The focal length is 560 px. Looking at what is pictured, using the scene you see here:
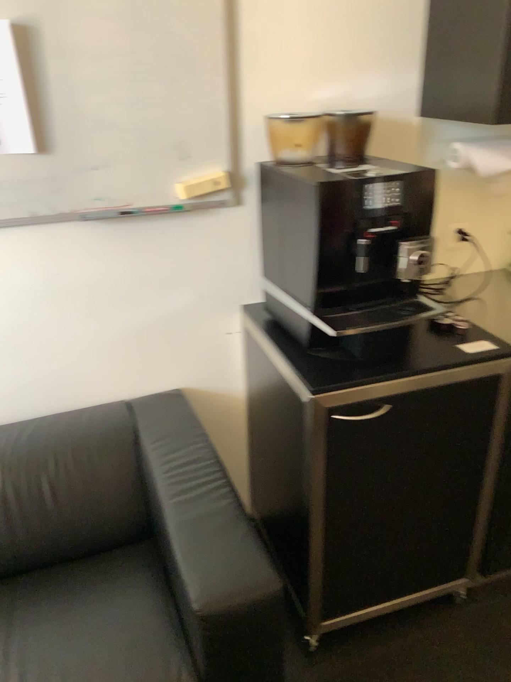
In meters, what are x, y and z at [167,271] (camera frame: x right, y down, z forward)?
(-0.26, -0.19, 1.71)

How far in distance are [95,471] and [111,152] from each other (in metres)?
0.88

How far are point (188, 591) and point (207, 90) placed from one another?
1234 millimetres

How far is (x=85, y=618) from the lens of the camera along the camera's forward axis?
1330 mm

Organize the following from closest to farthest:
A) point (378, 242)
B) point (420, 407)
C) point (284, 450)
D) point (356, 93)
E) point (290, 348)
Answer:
point (378, 242)
point (420, 407)
point (290, 348)
point (356, 93)
point (284, 450)

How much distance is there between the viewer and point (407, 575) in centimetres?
175

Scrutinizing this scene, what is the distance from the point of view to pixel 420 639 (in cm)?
171

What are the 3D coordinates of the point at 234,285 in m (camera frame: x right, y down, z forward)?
(-0.06, -0.15, 1.79)

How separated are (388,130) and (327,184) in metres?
0.62

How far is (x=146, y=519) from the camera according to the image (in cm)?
161

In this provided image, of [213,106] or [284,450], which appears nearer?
[213,106]

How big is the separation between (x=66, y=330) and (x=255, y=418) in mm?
718

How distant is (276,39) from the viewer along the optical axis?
1.54 meters

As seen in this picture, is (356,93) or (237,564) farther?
(356,93)

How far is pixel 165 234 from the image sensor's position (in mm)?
1658

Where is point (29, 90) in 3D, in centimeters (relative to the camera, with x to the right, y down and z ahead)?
(-55, -59, 138)

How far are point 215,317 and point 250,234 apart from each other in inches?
11.3

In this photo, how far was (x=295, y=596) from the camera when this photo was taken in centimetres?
180

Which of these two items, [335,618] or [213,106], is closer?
[213,106]

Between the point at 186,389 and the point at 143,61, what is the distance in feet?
3.25

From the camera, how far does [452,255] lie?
2016 mm

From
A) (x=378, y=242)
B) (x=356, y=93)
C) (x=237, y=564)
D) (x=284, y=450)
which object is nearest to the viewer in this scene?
(x=237, y=564)

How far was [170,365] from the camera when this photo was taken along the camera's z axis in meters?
1.84
